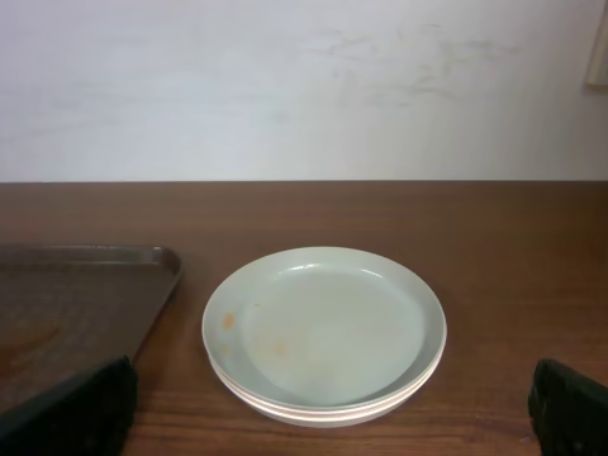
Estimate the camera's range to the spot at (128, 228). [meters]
0.519
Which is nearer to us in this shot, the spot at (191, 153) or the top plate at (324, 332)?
top plate at (324, 332)
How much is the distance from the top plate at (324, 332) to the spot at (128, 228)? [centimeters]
30.8
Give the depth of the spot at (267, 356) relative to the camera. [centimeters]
31.7
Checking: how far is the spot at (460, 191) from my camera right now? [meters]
0.571
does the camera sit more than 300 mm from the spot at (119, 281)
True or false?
true
